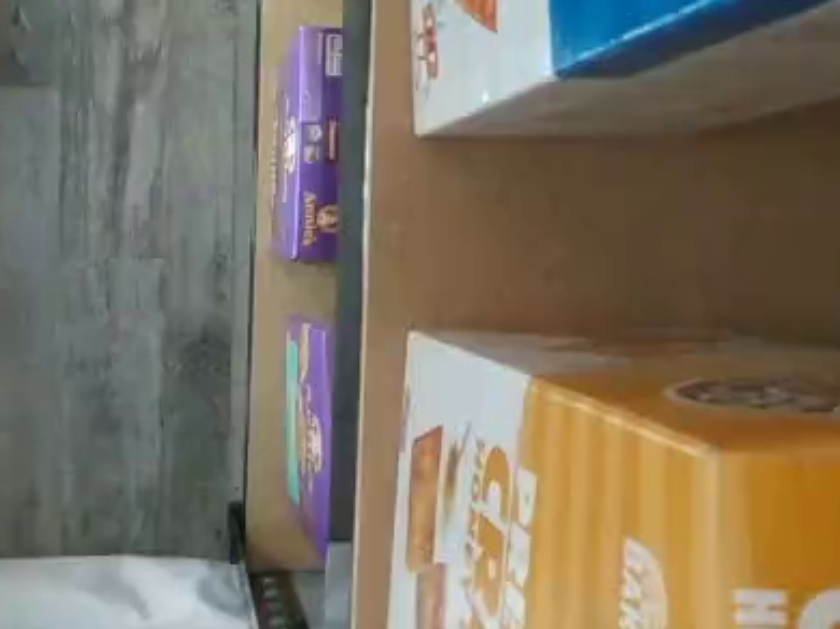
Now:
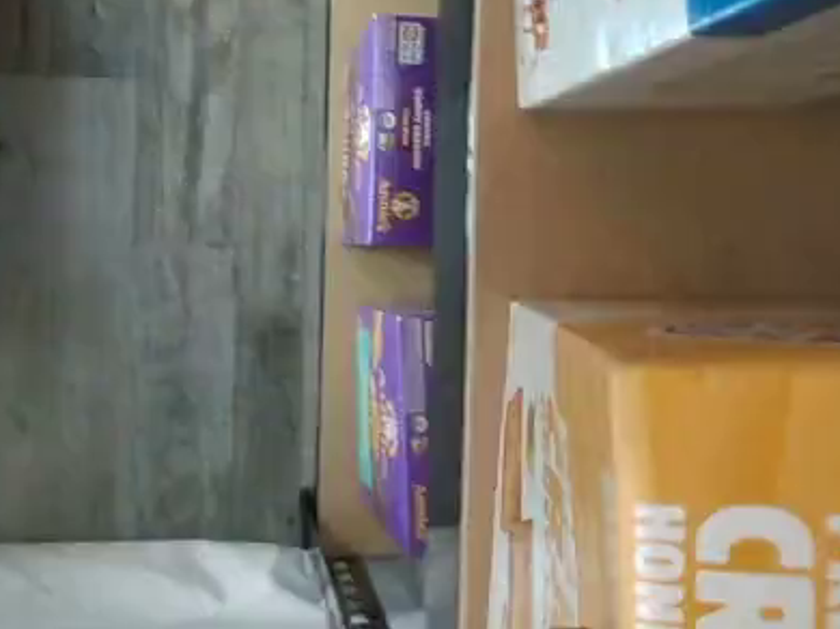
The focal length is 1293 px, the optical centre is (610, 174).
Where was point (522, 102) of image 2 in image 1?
[417, 129]
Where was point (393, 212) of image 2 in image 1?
[318, 225]
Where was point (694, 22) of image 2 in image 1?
[557, 63]
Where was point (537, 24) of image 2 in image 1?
[429, 52]
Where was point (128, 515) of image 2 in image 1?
[52, 530]
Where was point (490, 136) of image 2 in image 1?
[384, 164]
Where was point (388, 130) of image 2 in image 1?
[314, 143]
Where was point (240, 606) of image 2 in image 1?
[165, 622]
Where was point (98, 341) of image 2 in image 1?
[20, 355]
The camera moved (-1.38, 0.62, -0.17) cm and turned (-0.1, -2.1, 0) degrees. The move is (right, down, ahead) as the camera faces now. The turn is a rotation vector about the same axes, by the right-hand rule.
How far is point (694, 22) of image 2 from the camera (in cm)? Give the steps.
In image 1: (557, 63)
Lens distortion: small
With the camera's turn undone = (557, 63) rotated by (0.1, 2.1, 0) degrees = (604, 61)
Disparity in x = 604 − 694 = -90 px
Pixels from centre = 604 − 610 = -6 px
Depth = (focal length × move right − pixels from centre × move ahead) / disparity = (1293 × (-1.38) − (-6) × (-0.17)) / (-90) = (-1784.34 − 1.02) / (-90) = -1785.36 / (-90) = 19.8 cm
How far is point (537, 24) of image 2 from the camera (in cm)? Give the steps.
In image 1: (429, 52)
Lens distortion: small
With the camera's turn undone = (429, 52) rotated by (0.1, 2.1, 0) degrees = (477, 50)
Disparity in x = 477 − 537 = -60 px
Pixels from centre = 477 − 610 = -133 px
Depth = (focal length × move right − pixels from centre × move ahead) / disparity = (1293 × (-1.38) − (-133) × (-0.17)) / (-60) = (-1784.34 − 22.61) / (-60) = -1806.95 / (-60) = 30.1 cm
